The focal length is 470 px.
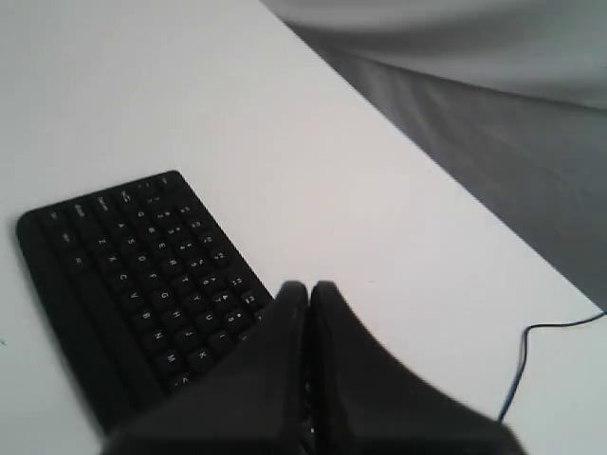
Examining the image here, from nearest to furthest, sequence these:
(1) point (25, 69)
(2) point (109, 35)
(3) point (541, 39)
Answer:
1. (1) point (25, 69)
2. (2) point (109, 35)
3. (3) point (541, 39)

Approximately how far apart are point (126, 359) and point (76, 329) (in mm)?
42

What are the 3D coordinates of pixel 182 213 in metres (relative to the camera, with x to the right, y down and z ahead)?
(-0.105, 0.004, 0.410)

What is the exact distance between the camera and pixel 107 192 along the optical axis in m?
0.405

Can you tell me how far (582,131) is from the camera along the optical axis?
92.4 cm

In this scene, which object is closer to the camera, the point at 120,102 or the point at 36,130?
the point at 36,130

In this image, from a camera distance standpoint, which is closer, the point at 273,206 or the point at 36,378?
the point at 36,378

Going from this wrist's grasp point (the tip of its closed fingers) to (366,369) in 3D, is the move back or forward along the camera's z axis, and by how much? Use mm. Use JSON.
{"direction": "back", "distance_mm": 46}

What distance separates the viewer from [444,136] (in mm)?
1140

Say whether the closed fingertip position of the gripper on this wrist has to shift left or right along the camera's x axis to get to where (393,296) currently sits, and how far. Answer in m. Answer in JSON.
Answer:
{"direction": "right", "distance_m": 0.085}

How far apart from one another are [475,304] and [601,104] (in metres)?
0.634

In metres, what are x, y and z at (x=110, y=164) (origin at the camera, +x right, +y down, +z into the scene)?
(-0.184, -0.043, 0.451)

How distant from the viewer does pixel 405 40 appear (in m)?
1.095

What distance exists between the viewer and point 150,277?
36.1 cm

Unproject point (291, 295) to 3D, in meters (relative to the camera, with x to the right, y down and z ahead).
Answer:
(-0.003, 0.019, 0.106)

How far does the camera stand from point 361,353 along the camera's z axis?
8.0 cm

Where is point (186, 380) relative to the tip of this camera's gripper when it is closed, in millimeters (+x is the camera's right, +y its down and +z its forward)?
(-80, 81, 196)

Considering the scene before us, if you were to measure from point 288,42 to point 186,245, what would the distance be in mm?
453

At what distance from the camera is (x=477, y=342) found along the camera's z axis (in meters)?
0.439

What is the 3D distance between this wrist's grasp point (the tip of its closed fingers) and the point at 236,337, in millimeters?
239

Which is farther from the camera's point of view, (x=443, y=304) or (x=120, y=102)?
(x=120, y=102)

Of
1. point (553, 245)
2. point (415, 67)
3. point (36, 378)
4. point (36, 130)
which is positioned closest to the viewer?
point (36, 378)

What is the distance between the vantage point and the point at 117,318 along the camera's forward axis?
0.332m

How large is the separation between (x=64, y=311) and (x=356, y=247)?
10.53 inches

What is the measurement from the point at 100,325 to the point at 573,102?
3.064 ft

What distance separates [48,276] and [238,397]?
1.091 feet

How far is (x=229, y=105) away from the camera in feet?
1.877
